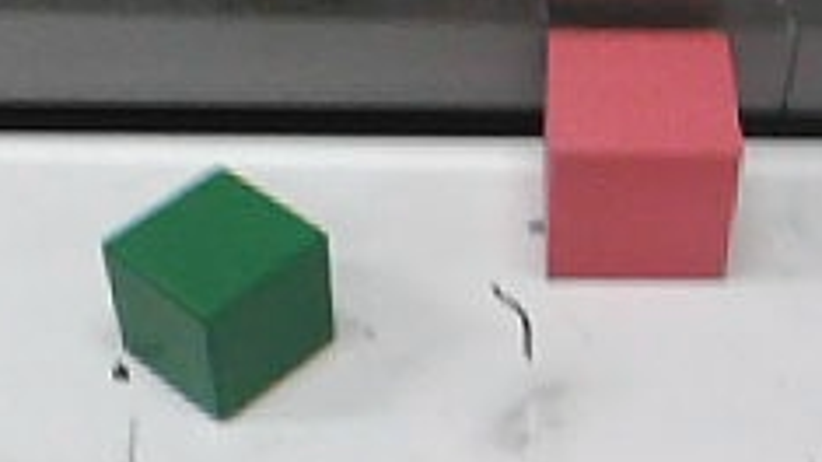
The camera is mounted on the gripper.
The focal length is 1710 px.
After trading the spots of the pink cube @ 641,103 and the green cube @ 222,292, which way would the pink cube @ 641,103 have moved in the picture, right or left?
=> left
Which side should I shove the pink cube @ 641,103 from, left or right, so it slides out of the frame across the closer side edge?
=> left
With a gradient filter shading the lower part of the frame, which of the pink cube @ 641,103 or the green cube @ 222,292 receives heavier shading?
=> the green cube
